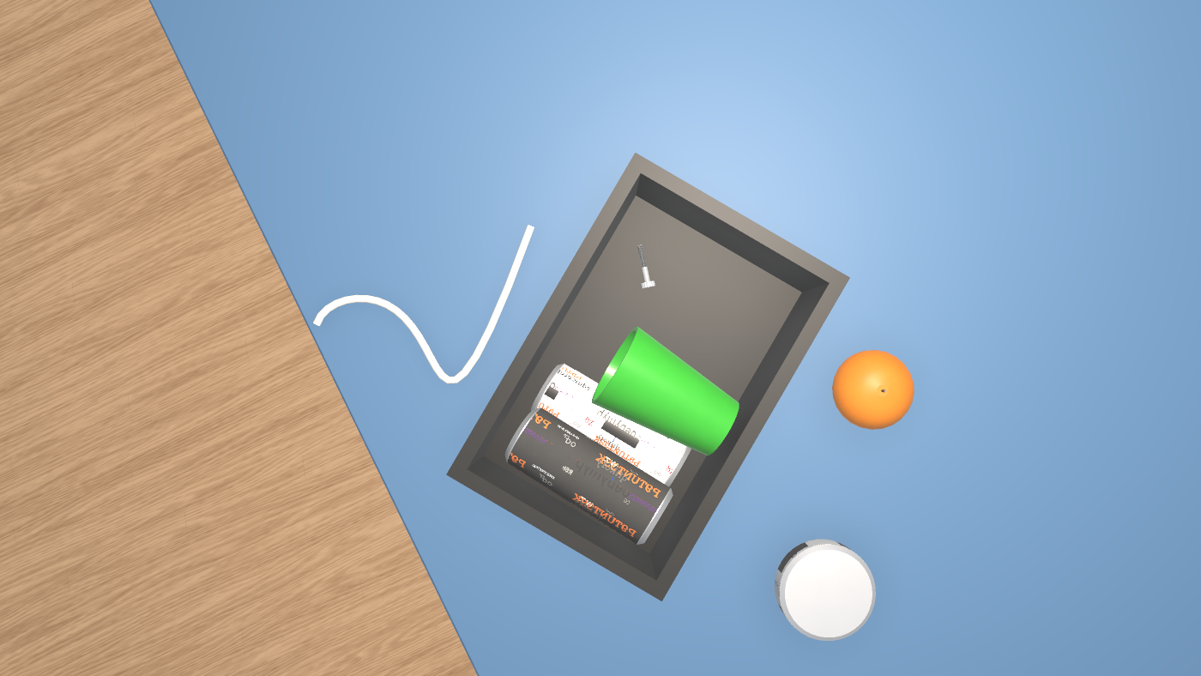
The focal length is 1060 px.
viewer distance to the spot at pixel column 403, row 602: 1743 millimetres
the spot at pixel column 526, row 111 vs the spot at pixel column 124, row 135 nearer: The spot at pixel column 526, row 111
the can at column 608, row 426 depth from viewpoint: 880 millimetres
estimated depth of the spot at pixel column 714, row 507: 847 millimetres
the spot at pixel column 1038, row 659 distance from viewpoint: 964 millimetres
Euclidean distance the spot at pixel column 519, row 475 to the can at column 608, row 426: 128 millimetres
